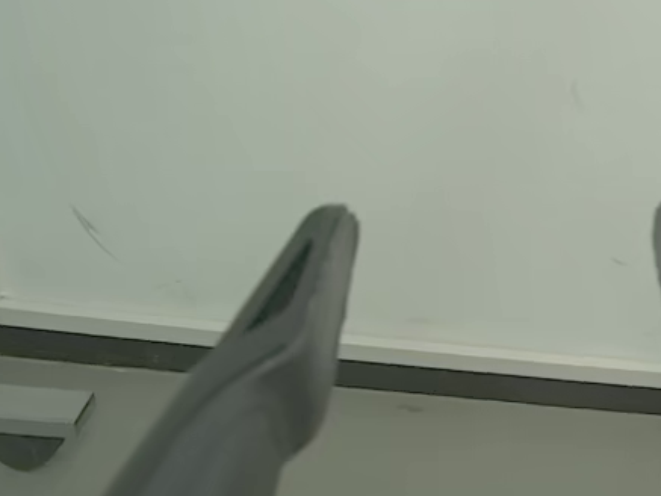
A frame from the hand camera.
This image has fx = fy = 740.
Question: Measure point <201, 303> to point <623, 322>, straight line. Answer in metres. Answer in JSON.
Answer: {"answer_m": 0.45}

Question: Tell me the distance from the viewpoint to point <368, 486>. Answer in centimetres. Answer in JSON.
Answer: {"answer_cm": 75}

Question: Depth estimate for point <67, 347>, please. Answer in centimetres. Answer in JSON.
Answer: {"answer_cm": 88}

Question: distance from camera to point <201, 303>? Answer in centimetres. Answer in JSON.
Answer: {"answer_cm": 83}

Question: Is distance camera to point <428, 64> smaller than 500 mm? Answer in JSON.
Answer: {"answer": false}

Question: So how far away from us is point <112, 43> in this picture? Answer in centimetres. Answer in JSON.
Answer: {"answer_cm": 70}

